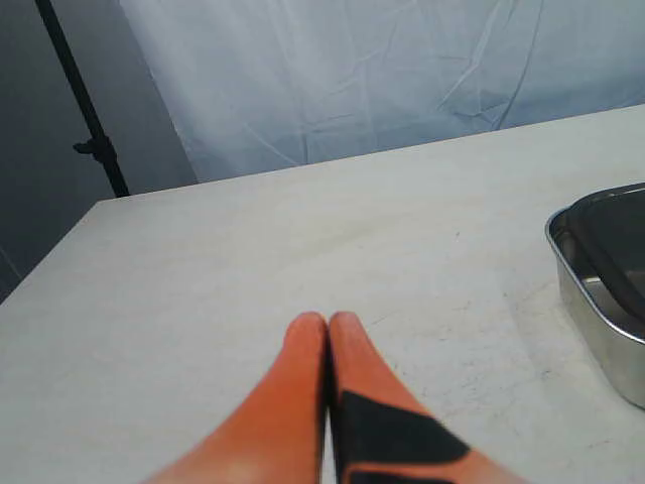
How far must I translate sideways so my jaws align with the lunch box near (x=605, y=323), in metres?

right: 0.157 m

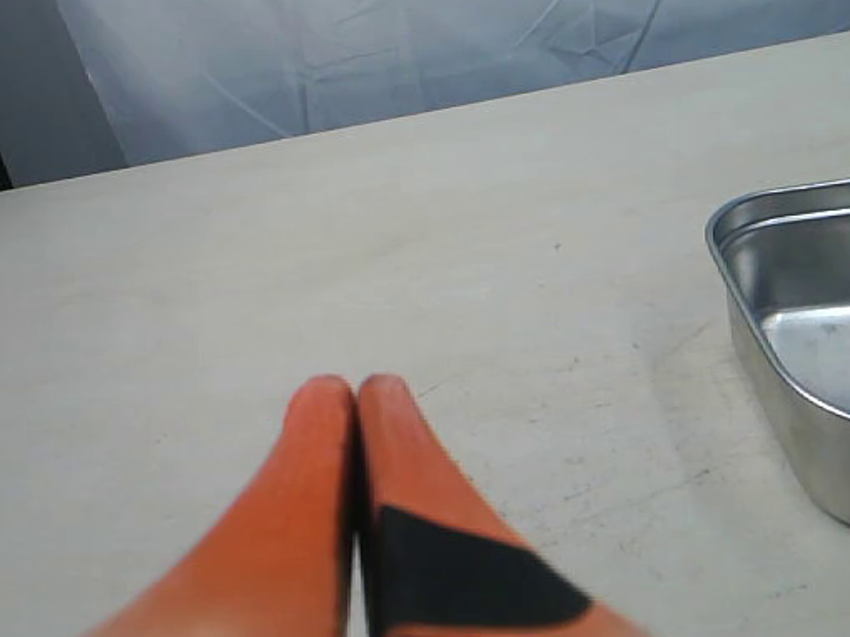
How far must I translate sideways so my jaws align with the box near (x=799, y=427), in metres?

right: 0.159 m

